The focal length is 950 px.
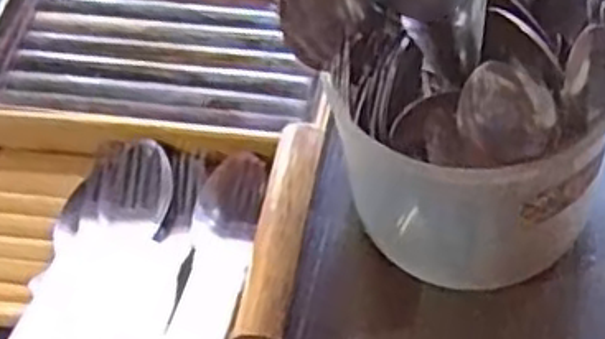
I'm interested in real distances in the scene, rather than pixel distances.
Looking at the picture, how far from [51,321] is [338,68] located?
200 mm

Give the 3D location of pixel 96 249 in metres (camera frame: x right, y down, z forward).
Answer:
(-0.109, 0.042, 0.528)

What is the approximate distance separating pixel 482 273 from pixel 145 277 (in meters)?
0.176

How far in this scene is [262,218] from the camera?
50.9cm

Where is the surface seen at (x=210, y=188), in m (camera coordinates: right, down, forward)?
(-0.050, 0.010, 0.537)

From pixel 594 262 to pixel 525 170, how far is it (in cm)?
14.6

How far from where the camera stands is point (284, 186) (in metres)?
0.509

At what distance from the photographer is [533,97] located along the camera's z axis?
355 mm

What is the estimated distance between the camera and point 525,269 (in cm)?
48.9

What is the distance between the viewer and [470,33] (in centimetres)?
35.7

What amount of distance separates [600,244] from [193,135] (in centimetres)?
23.7

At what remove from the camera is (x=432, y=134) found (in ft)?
1.245

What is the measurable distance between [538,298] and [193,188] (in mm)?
199

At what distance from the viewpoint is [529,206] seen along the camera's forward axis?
416 millimetres

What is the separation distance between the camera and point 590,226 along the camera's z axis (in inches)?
20.10

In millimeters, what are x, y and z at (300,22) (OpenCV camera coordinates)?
(0, -63, 402)

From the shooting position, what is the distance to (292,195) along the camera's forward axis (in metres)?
0.506
